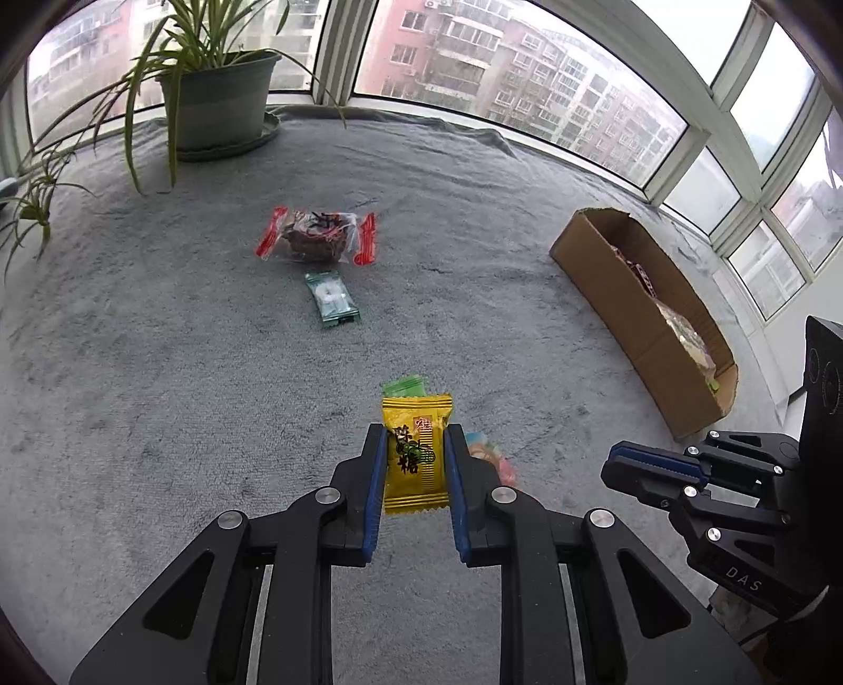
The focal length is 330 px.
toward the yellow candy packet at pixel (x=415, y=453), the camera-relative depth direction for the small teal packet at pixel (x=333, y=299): closer
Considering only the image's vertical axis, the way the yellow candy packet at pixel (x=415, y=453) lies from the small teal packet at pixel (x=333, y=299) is down.
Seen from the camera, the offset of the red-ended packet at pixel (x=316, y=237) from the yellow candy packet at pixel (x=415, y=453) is 6.8 centimetres to the left, 11.6 centimetres up and 9.0 centimetres forward.
